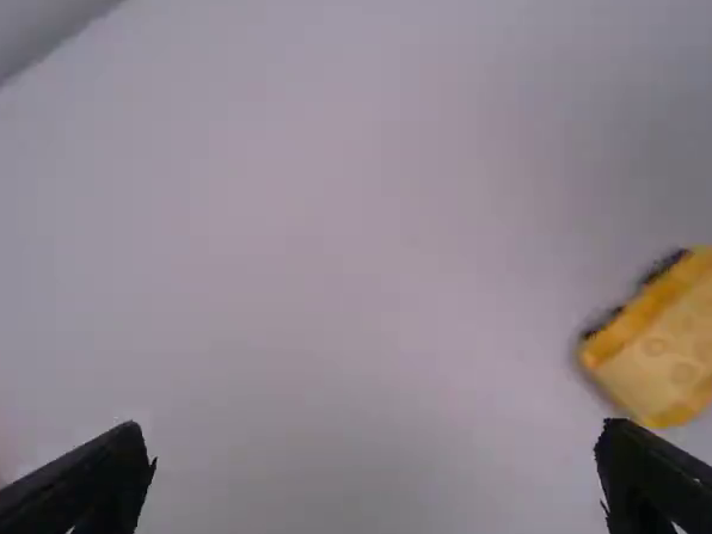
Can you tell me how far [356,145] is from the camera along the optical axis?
0.301m

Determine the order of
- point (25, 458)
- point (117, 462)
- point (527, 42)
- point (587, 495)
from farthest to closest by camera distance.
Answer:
point (527, 42), point (25, 458), point (587, 495), point (117, 462)

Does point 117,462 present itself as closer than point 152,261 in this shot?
Yes

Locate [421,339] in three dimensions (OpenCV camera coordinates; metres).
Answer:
(0.037, 0.041, 0.261)

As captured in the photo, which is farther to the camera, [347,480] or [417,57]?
[417,57]

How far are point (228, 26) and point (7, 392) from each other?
0.916ft

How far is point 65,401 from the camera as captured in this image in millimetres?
273

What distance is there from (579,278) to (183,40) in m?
0.315

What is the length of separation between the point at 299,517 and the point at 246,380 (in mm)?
78

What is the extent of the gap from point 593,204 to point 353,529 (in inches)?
8.97

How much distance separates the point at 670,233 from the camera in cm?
26.4

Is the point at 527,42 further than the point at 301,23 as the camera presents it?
No

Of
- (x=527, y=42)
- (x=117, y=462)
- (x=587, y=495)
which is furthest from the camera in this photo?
(x=527, y=42)

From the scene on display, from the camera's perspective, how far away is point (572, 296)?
259 mm

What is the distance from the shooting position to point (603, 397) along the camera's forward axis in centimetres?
24.2

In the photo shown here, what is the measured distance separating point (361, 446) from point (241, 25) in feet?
0.975

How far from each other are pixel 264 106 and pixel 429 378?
206 mm

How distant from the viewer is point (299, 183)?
0.976 ft

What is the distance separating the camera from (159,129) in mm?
321

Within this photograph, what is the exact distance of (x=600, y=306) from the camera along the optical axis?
256 millimetres

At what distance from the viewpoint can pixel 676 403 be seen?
0.682 feet

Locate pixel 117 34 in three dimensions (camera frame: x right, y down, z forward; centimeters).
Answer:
(-17.5, -17.1, 35.0)

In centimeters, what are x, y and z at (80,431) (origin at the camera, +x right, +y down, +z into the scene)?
(-15.7, 9.4, 26.7)
